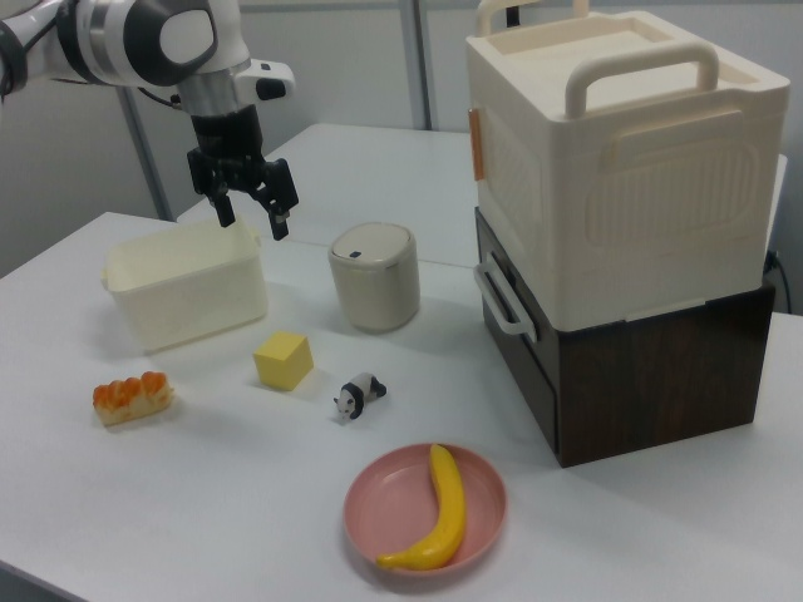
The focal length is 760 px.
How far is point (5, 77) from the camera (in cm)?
71.6
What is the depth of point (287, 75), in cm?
85.6
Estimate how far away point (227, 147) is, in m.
0.873
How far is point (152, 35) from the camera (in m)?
0.718
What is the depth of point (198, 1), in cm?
75.9
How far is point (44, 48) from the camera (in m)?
0.755
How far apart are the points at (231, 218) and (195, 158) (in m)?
0.094
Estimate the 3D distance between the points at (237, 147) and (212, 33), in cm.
13.9
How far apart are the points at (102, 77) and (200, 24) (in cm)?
11.2
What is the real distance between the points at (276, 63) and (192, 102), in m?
0.113
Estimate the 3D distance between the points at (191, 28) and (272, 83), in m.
0.122
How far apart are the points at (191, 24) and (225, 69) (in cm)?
8.0
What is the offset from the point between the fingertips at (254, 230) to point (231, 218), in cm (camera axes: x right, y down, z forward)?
-3.4, -1.7, 2.2
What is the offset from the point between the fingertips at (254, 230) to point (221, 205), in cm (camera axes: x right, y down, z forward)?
-4.2, -3.2, 0.2
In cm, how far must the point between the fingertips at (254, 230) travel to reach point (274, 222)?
5.6
